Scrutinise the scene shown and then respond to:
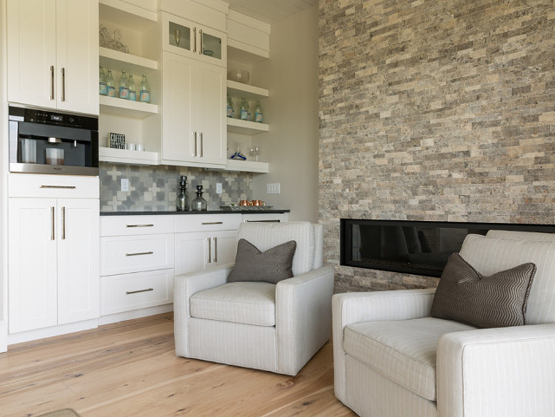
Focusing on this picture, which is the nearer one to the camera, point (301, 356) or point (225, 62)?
point (301, 356)

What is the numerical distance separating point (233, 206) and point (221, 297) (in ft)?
6.34

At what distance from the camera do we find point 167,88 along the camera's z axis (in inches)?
148

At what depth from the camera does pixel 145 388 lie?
2.15m

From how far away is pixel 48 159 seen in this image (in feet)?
9.66

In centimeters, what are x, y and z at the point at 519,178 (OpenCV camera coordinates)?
(154, -19, 267)

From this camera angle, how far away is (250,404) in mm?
1976

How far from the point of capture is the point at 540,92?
2580mm

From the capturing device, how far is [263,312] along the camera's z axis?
228 centimetres

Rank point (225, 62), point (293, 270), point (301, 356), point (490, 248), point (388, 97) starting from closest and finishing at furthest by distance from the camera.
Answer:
point (490, 248)
point (301, 356)
point (293, 270)
point (388, 97)
point (225, 62)

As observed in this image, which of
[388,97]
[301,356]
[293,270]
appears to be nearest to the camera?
[301,356]

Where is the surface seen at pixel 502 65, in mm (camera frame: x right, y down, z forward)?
(1461, -927, 2730)

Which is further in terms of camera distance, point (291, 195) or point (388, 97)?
point (291, 195)

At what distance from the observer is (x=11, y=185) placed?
2.77 metres

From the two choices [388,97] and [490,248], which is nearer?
[490,248]

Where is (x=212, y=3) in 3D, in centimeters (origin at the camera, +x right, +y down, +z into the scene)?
(-62, -196, 405)

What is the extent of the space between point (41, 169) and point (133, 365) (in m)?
1.46

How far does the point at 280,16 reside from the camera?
4508 millimetres

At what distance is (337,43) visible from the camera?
3731 millimetres

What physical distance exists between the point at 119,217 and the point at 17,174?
29.5 inches

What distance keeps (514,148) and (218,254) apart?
2543 mm

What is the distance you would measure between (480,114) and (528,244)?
1.31 meters

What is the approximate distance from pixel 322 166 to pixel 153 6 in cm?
205
